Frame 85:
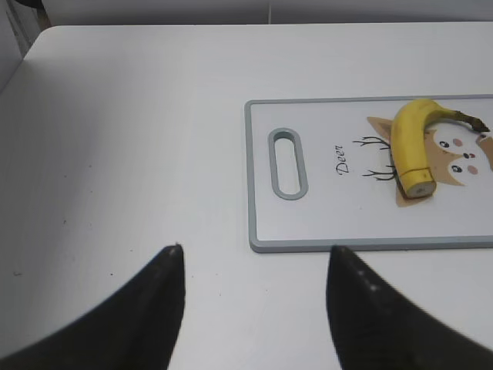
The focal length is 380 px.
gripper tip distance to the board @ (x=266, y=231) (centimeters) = 27
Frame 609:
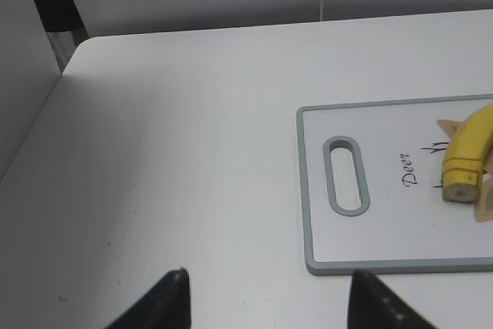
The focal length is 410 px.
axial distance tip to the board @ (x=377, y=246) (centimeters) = 24
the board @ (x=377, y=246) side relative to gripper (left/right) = right
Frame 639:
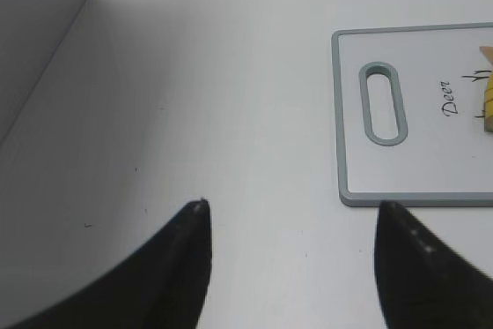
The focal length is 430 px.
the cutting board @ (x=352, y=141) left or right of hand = right
